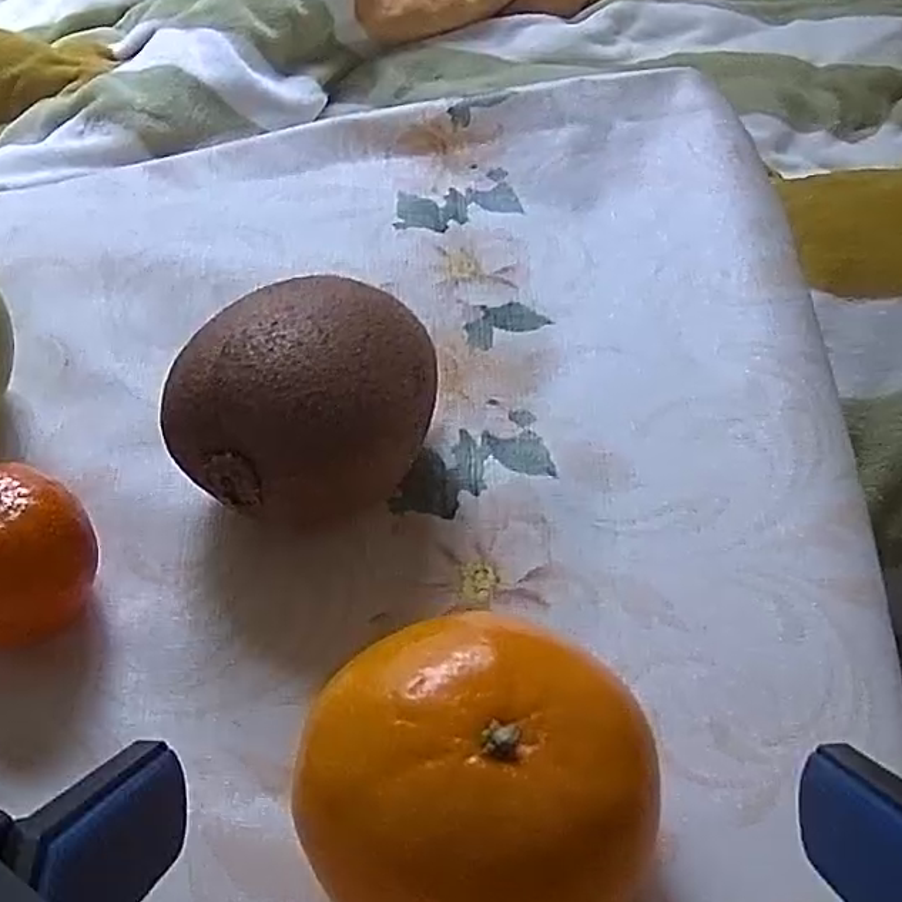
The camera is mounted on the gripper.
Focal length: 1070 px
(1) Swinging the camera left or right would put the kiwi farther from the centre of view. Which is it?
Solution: Right
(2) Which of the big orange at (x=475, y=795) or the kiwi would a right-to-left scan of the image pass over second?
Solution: The kiwi
